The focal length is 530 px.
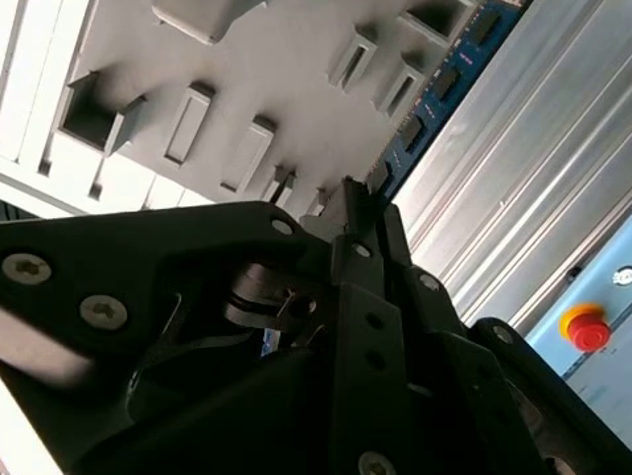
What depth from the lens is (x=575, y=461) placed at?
0.097 metres

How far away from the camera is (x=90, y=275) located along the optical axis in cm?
8.0

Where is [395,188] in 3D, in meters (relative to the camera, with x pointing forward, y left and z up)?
(0.156, -0.024, 0.014)

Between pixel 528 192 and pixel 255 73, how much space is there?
218 millimetres

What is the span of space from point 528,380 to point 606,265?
1.053 feet

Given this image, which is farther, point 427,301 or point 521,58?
point 521,58

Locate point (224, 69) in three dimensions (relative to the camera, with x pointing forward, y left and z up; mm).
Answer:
(351, 61, 111)

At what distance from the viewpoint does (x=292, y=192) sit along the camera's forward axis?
0.394 meters

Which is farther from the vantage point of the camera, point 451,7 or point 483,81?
point 483,81

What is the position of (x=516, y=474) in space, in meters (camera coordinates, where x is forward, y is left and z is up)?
(0.075, -0.029, -0.035)

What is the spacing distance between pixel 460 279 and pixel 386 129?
0.147m

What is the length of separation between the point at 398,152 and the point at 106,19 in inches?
10.38

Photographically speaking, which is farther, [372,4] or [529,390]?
[372,4]

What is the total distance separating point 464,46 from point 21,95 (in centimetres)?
33.7

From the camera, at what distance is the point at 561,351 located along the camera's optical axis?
42.0 cm

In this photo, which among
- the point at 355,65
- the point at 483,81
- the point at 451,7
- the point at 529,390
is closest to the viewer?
the point at 529,390

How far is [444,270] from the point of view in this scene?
1.409 ft

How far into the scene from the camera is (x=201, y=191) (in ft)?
1.298

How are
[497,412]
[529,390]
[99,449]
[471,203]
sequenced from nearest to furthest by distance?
1. [99,449]
2. [497,412]
3. [529,390]
4. [471,203]

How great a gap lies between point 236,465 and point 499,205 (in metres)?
0.371

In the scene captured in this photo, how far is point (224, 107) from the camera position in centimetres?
36.4

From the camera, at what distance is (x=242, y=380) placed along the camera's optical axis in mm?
79

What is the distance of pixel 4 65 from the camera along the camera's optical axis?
0.361 m
